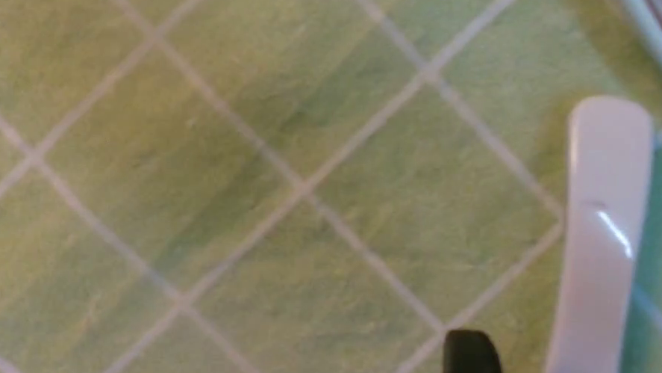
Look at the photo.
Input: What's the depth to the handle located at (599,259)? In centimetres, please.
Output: around 14.8 cm
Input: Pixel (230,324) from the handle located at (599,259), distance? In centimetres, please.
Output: around 8.4 cm
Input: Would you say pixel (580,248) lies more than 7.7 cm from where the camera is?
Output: yes
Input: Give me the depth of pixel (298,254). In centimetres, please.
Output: around 15.4 cm
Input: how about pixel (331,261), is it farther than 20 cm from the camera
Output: no
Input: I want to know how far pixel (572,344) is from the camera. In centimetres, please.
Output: around 15.2 cm
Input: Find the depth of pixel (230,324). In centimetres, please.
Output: around 15.6 cm
